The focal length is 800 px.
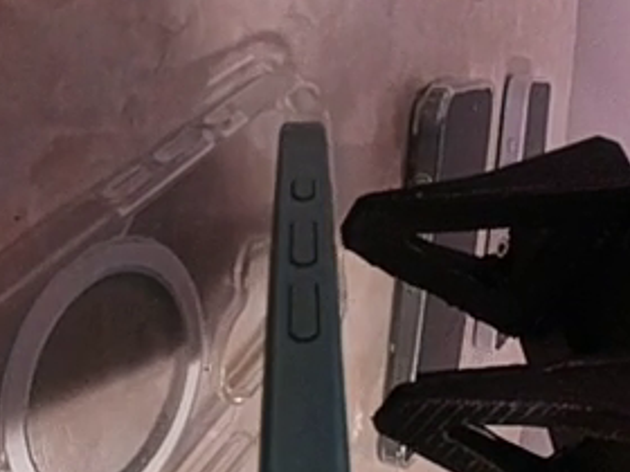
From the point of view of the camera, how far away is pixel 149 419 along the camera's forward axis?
0.158m

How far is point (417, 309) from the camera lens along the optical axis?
0.929 ft

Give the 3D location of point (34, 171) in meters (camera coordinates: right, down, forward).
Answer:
(-0.044, -0.010, 0.118)

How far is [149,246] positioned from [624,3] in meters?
0.624

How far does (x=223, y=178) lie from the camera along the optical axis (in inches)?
6.63

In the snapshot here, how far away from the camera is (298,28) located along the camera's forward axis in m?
0.186

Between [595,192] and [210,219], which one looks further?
[595,192]

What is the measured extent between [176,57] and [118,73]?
17 mm

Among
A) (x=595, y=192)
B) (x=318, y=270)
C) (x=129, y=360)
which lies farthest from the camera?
(x=595, y=192)

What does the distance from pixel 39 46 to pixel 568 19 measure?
1.671ft

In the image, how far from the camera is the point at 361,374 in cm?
26.8

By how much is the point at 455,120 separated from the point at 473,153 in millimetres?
32

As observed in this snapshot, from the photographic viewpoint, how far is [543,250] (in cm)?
21.1

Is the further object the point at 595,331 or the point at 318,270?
the point at 595,331

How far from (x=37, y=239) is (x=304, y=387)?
5.7 cm

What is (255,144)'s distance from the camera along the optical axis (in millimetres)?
179

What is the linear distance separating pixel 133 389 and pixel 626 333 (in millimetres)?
127

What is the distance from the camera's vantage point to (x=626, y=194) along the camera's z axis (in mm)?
204

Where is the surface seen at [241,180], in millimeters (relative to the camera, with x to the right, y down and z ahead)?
(-16, -12, 176)

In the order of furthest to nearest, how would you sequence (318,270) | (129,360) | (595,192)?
(595,192)
(129,360)
(318,270)

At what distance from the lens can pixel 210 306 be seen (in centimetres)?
17.2

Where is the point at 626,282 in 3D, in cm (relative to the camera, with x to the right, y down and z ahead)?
(8.4, 1.3, 20.4)

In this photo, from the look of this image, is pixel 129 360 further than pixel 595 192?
No
